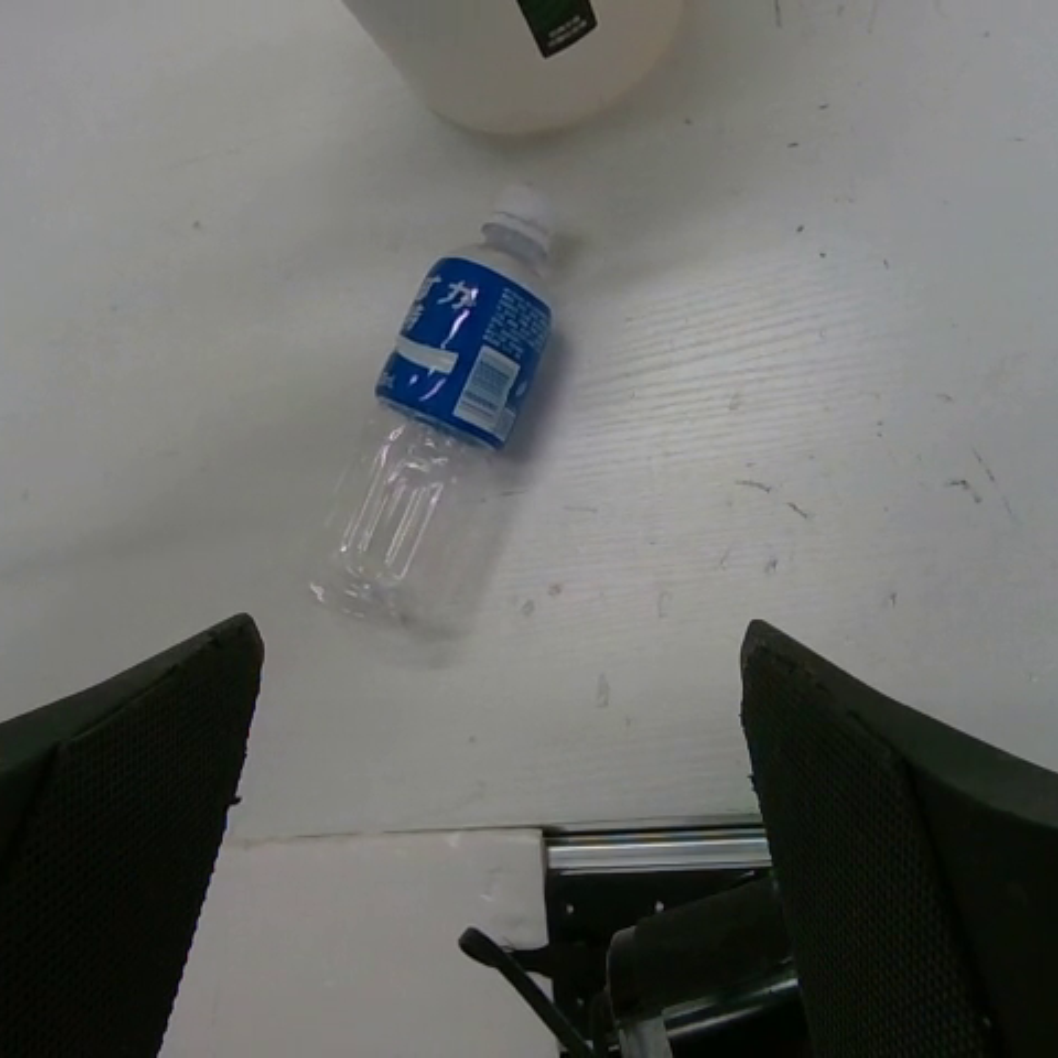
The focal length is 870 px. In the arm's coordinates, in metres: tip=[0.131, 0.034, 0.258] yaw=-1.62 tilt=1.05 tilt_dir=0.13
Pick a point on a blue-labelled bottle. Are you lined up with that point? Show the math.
Blue-labelled bottle: at (413, 527)
Spot straight below the gripper: (686, 651)
Error right in the image ≈ -0.134 m
Error up in the image ≈ 0.059 m
Image right, in the arm's axes = (cos(yaw), sin(yaw)) = (cos(-1.62), sin(-1.62)) = (-0.049, -0.999)
Image up, in the arm's axes = (-sin(yaw), cos(yaw)) = (0.999, -0.049)
Move = error right · image right + error up · image up = -0.134 · (-0.049, -0.999) + 0.059 · (0.999, -0.049) = (0.066, 0.131) m
New position = tip + move = (0.131, 0.034) + (0.066, 0.131) = (0.197, 0.165) m
Length of the move = √(0.066² + 0.131²) = 0.147 m
Lined up (within 0.02 m)? 0.147 ≥ 0.02, so no
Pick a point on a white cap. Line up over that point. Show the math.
White cap: at (521, 208)
Spot straight below the gripper: (686, 651)
Error right in the image ≈ -0.065 m
Error up in the image ≈ 0.197 m
Image right, in the arm's axes = (cos(yaw), sin(yaw)) = (cos(-1.62), sin(-1.62)) = (-0.049, -0.999)
Image up, in the arm's axes = (-sin(yaw), cos(yaw)) = (0.999, -0.049)
Move = error right · image right + error up · image up = -0.065 · (-0.049, -0.999) + 0.197 · (0.999, -0.049) = (0.200, 0.055) m
New position = tip + move = (0.131, 0.034) + (0.200, 0.055) = (0.331, 0.089) m
Length of the move = √(0.200² + 0.055²) = 0.207 m
Already lined up (within 0.02 m)? 0.207 ≥ 0.02, so no
